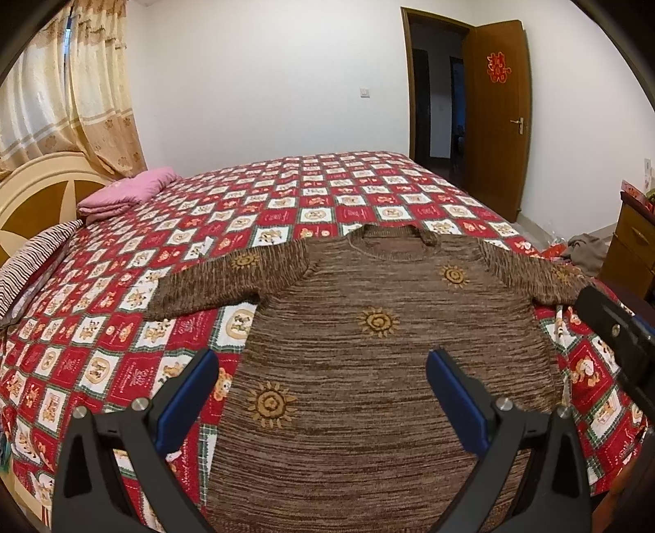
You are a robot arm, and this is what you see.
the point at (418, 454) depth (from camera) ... 0.6 feet
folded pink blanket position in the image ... (126, 192)
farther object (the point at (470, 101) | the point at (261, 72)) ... The point at (470, 101)
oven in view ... No
